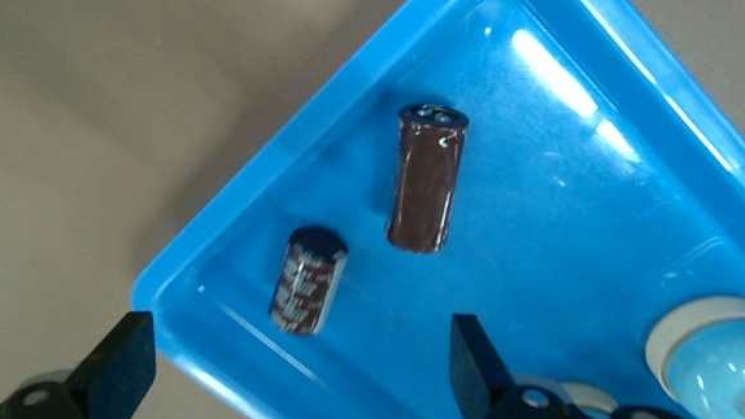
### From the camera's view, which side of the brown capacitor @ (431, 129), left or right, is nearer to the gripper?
Left.

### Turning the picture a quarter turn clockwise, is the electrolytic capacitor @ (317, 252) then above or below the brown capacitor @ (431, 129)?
Above.

